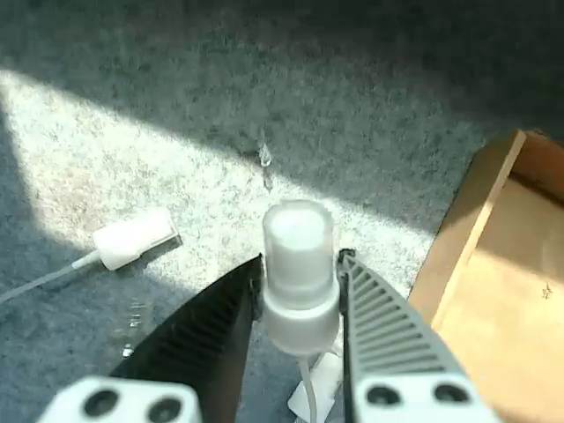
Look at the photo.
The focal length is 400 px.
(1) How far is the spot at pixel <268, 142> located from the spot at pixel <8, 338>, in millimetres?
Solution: 189
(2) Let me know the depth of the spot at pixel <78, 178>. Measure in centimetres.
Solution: 23.6
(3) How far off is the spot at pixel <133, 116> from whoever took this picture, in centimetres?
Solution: 24.0
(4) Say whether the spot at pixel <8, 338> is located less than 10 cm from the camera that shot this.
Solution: No.
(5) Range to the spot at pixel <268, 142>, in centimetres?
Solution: 24.6
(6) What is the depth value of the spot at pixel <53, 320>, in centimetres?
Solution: 23.0
